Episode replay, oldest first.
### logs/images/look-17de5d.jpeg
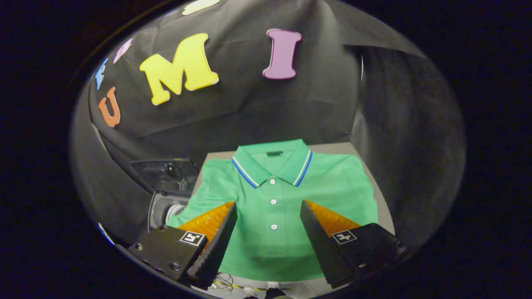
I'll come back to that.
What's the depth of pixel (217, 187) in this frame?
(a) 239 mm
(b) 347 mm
a
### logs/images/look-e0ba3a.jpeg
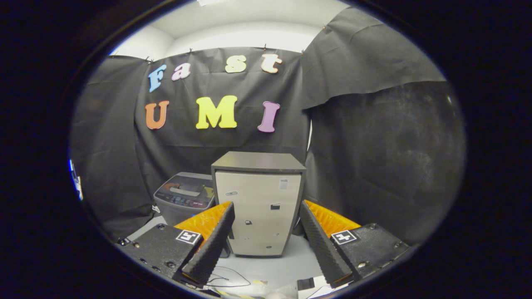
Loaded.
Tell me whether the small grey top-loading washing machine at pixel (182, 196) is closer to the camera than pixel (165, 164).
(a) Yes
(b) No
a
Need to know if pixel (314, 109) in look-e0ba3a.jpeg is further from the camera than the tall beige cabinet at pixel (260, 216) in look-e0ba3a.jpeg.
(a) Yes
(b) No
a
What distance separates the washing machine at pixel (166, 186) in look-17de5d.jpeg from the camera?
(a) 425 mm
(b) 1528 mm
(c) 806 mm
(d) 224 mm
a
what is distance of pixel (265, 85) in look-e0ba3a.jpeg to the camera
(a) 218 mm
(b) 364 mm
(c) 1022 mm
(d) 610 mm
c
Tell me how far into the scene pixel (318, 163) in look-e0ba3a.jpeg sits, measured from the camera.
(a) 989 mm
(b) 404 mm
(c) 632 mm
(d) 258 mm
a
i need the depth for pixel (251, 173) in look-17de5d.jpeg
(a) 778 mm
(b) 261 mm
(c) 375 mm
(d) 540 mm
b
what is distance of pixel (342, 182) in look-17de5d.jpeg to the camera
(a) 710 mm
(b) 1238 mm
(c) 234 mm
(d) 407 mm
c
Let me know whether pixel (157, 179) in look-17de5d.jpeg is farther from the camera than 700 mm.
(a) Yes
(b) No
b
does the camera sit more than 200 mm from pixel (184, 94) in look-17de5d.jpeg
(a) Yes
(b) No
a
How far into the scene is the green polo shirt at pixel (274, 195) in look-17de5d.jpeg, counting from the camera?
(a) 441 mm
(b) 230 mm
b
